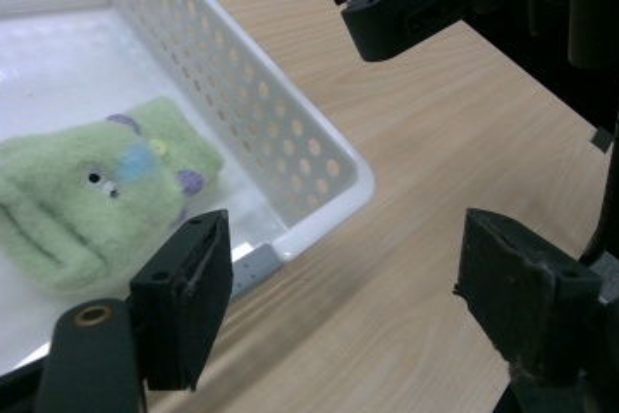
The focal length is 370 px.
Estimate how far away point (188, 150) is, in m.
0.210
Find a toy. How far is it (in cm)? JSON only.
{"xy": [83, 207], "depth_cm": 16.3}
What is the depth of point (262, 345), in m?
0.200
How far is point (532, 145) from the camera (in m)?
0.385
